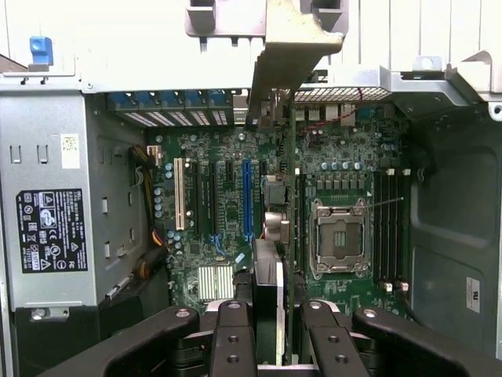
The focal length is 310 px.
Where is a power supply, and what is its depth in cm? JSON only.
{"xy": [52, 228], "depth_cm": 23.4}
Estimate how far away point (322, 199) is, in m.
0.384
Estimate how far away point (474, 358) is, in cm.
8.0
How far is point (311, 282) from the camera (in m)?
0.390
